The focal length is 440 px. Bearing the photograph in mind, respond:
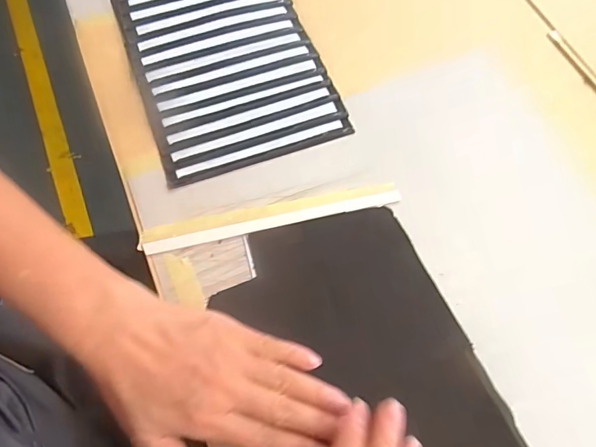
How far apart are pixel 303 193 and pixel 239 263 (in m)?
0.082

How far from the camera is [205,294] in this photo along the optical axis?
0.333 metres

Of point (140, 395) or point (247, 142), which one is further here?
point (247, 142)

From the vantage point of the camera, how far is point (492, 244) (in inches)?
14.95

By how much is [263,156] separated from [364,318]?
0.162m

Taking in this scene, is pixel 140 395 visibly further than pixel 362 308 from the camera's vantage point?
No

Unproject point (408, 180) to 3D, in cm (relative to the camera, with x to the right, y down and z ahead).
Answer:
(9.6, -3.8, 39.0)

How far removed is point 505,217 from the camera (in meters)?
0.393

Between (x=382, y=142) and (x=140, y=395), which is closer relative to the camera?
(x=140, y=395)

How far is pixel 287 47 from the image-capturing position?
42.8 centimetres

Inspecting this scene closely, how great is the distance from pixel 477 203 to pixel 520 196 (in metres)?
0.043

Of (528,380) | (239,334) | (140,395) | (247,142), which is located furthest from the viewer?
(247,142)

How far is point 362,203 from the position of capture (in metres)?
0.374

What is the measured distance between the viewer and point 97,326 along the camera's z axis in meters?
0.260

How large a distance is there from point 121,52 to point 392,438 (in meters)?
0.400

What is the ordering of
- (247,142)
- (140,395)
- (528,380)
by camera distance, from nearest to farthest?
(140,395)
(528,380)
(247,142)

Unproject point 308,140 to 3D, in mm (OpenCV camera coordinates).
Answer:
(9, -76, 397)

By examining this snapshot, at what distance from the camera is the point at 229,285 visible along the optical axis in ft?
1.111

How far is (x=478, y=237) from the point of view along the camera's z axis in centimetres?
37.9

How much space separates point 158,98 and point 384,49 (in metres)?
0.240

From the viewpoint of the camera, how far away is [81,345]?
0.256m

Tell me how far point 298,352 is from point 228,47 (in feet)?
0.950

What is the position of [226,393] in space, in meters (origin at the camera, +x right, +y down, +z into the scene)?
(-0.045, 0.106, 0.270)
